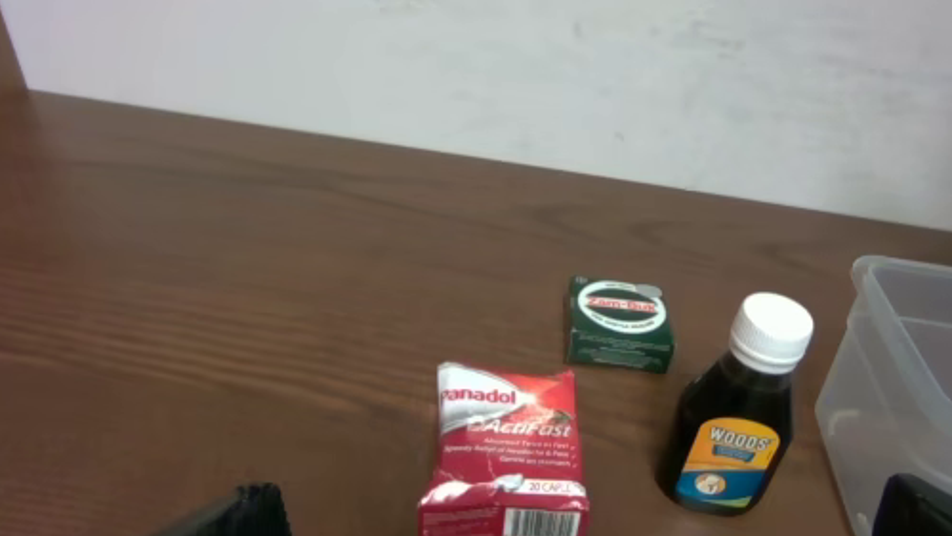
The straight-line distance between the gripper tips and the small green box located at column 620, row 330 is 27.3 cm.
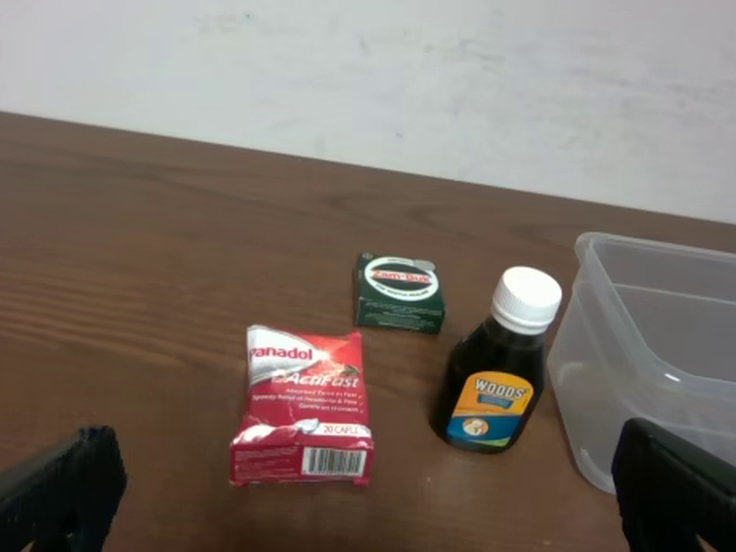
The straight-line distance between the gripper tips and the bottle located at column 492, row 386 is 18.6 cm.
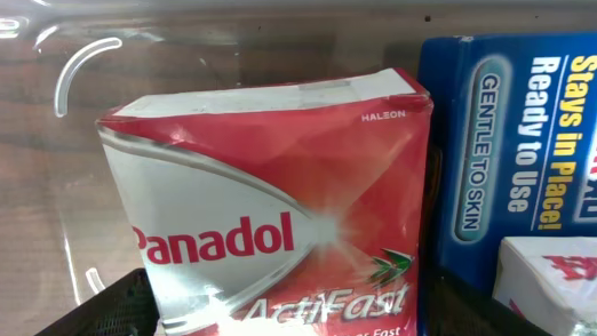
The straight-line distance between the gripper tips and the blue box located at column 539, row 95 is 7.5 cm.
